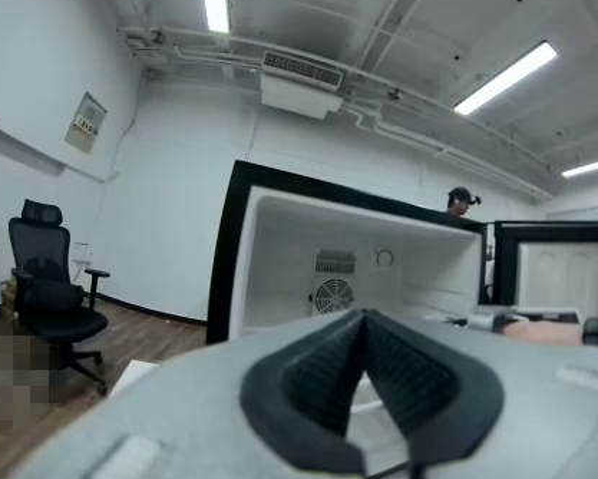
**Question:** Quick one: the surface at column 258, row 297 or the surface at column 506, row 48, which is farther out from the camera?
**Answer:** The surface at column 506, row 48.

**Question:** Do you have the open fridge in sight? Yes or no?
**Answer:** Yes.

